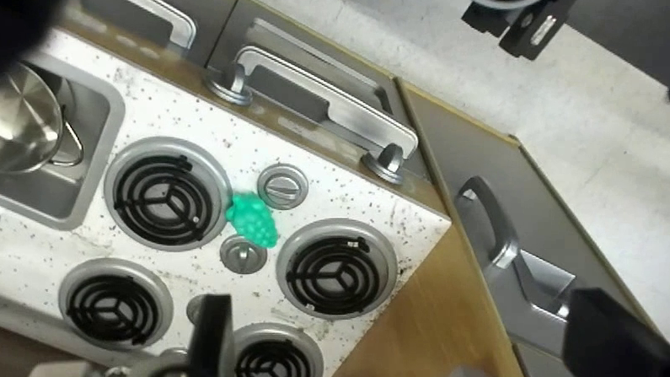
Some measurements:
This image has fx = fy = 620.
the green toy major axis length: 6.9 cm
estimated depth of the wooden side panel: 64.0 cm
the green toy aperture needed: 4.2 cm
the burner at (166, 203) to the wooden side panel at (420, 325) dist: 29.6 cm
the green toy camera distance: 62.5 cm
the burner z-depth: 65.4 cm
